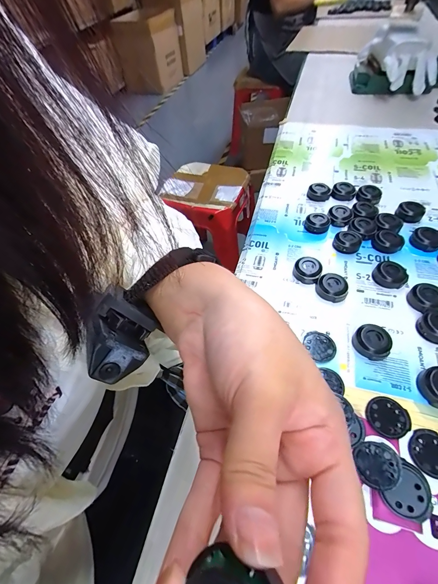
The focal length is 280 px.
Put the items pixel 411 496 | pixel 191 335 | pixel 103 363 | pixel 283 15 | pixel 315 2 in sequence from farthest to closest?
1. pixel 283 15
2. pixel 315 2
3. pixel 411 496
4. pixel 103 363
5. pixel 191 335

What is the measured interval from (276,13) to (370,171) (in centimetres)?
177.9

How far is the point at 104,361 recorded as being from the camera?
0.506 feet

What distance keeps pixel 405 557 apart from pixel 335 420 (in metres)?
0.146

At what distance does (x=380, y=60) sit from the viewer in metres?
0.573

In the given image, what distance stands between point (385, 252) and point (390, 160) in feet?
0.687

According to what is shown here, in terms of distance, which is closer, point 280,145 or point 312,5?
point 280,145

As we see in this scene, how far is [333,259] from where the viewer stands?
0.319 meters

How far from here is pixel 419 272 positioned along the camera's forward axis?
0.971ft

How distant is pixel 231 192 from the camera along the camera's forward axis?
921mm

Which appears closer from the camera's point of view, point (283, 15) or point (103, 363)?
point (103, 363)

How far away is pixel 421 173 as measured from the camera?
0.406 m

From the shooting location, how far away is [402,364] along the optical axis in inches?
9.27

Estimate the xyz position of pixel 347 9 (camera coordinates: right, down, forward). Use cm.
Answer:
(52.5, -115.4, 113.1)

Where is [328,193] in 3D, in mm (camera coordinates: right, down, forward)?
(149, -134, 377)

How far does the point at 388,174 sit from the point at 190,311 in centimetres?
41.5

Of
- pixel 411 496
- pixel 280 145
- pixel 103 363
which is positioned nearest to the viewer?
pixel 103 363

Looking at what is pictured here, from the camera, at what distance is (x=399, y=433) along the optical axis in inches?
8.11

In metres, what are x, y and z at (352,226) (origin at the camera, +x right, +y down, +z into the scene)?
(0.162, -0.080, 0.336)

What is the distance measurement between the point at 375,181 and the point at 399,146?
119 mm

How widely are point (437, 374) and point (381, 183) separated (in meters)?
0.288

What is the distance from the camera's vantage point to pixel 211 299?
0.439 ft

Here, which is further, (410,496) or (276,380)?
(410,496)
